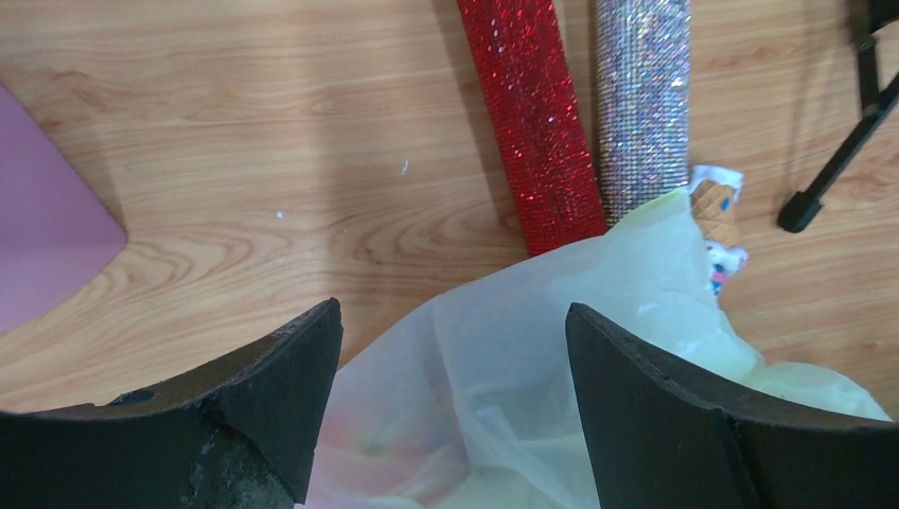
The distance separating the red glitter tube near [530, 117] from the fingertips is 10 cm.
